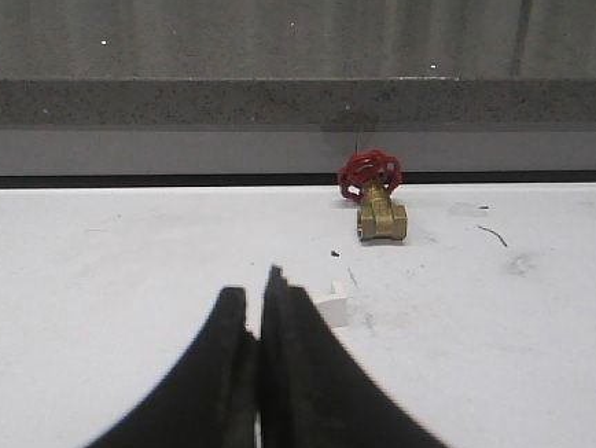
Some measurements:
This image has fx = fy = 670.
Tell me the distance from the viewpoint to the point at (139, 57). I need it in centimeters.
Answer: 58.3 centimeters
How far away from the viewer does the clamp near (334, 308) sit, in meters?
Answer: 0.409 meters
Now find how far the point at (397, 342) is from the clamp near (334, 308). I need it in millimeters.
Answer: 41 millimeters
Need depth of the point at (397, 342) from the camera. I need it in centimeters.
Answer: 40.3 centimeters
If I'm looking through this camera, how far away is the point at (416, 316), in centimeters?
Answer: 42.6 centimeters
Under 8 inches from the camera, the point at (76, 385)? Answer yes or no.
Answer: No
